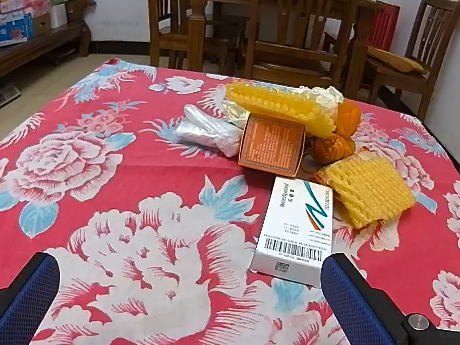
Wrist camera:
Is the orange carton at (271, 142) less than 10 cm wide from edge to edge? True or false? True
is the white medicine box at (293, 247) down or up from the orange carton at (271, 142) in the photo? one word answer down
